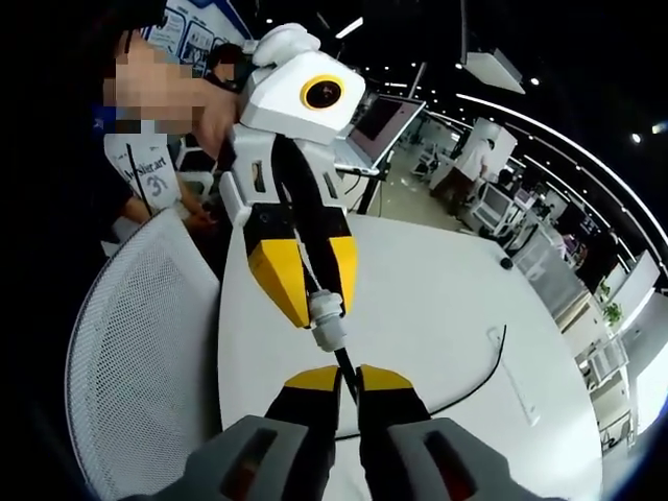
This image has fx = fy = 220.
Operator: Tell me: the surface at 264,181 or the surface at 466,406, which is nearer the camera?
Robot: The surface at 264,181.
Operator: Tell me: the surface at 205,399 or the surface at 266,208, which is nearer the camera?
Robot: The surface at 266,208.
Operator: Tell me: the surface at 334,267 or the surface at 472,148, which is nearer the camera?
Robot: The surface at 334,267.
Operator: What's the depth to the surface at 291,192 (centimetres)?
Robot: 14.9 centimeters.
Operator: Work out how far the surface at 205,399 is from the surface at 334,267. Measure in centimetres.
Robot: 26.8 centimeters.
